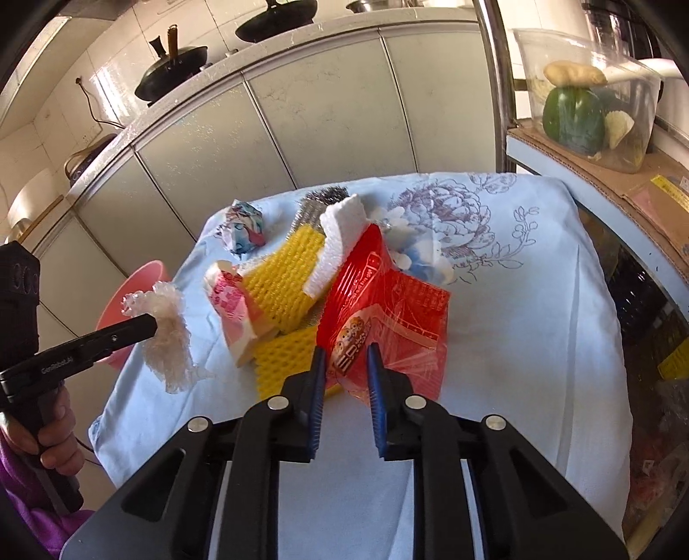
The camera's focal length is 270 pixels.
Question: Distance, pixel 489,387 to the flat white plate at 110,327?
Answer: I can't answer that: there isn't a flat white plate in the photo.

Question: Estimate the distance between the camera and the red wrapper.
Answer: 13.5 cm from the camera.

